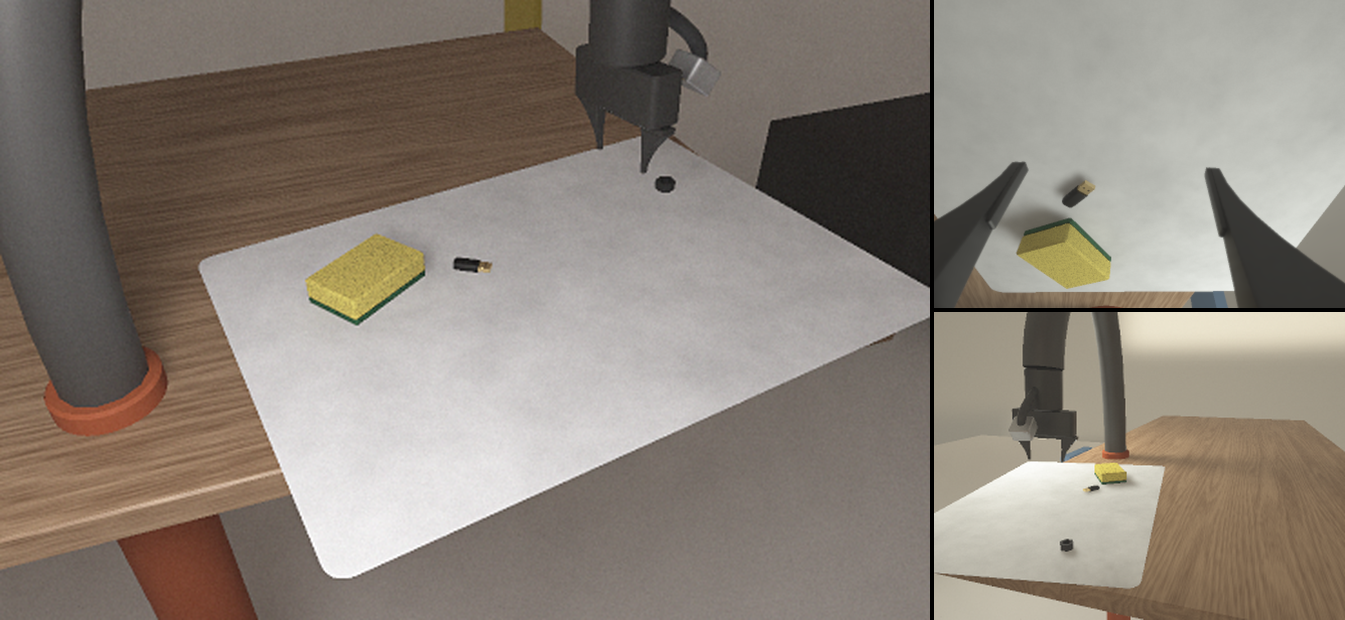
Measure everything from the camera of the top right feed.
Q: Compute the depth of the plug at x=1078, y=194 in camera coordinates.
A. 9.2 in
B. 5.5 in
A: A. 9.2 in
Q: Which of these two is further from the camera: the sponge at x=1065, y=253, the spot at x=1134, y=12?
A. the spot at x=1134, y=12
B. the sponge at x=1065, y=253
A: B. the sponge at x=1065, y=253
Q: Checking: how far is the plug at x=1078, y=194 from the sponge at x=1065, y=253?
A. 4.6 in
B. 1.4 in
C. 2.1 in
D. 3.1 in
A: D. 3.1 in
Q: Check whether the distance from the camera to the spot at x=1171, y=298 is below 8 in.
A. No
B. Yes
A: A. No
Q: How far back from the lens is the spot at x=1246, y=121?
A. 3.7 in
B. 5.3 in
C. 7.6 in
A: C. 7.6 in
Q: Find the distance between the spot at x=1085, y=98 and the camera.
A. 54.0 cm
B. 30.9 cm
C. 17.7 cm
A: C. 17.7 cm
